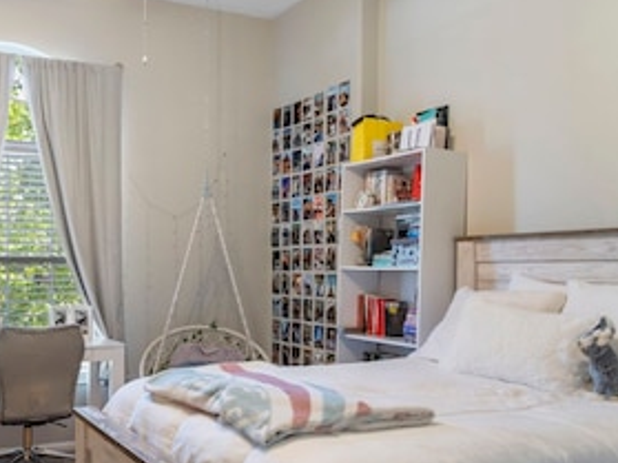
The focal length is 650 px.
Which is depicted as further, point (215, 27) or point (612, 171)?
point (215, 27)

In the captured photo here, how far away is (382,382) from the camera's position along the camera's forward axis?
2395mm

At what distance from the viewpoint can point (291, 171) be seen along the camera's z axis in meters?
4.39

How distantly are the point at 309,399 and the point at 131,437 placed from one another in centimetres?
66

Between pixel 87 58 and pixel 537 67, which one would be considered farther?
pixel 87 58

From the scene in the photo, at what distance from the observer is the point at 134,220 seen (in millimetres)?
4013

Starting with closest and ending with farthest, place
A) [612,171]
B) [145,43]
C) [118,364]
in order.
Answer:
[612,171] < [118,364] < [145,43]

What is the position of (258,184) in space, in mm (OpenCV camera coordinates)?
(-383, -317, 4552)

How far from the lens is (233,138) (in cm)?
447

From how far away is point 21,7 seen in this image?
12.1 feet

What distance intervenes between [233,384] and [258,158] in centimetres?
297

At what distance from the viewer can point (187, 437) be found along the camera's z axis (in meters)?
1.66

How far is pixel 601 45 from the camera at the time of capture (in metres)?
2.97

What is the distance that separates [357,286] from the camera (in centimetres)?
378

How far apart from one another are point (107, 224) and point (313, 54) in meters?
1.70

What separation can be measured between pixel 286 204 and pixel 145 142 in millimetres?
1026

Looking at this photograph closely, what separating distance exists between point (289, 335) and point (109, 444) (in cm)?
243

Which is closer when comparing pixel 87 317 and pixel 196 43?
pixel 87 317

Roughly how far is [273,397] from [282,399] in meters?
0.03

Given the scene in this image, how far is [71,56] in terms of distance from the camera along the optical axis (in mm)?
3830

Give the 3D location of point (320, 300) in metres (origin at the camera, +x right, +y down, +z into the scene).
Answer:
(0.04, 0.43, 4.07)

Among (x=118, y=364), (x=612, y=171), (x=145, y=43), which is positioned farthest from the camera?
(x=145, y=43)

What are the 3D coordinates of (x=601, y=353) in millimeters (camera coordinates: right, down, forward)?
(863, 383, 2195)
